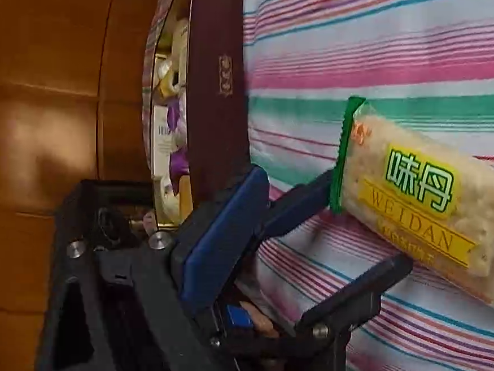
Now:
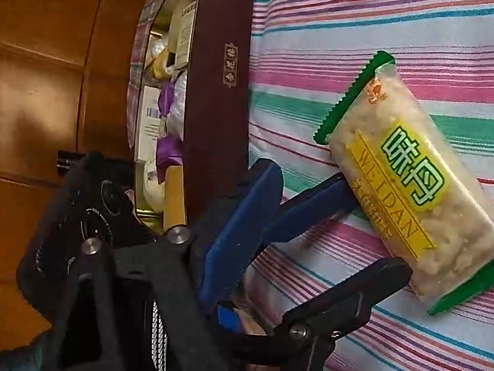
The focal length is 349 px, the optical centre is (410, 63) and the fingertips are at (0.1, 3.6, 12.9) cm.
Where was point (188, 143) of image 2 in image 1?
[190, 152]
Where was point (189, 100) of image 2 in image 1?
[188, 113]
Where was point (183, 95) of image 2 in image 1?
[185, 110]
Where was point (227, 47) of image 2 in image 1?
[221, 59]
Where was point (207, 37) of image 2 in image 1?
[200, 53]
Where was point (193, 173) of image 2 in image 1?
[197, 179]
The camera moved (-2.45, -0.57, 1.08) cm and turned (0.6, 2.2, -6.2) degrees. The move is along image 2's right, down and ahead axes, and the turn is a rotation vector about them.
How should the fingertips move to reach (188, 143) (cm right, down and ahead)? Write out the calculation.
Same point in image 1: (190, 152)
Lens distortion: too large to triangulate
Depth by eye ≈ 19.6 cm
Right of the camera ≈ -15.0 cm
Down from the camera ≈ 5.4 cm
From the fingertips = (right, down, depth) - fingertips = (-15.0, 5.4, 19.6) - (0.1, 3.6, 12.9) = (-15.1, 1.8, 6.7) cm
Between the fingers? no
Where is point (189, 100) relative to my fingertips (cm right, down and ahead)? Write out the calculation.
Same point in image 1: (188, 113)
Lens distortion: too large to triangulate
Depth by eye ≈ 20.5 cm
Right of the camera ≈ -15.3 cm
Down from the camera ≈ 2.6 cm
From the fingertips = (right, down, depth) - fingertips = (-15.3, 2.6, 20.5) - (0.1, 3.6, 12.9) = (-15.4, -1.0, 7.6) cm
Between the fingers? no
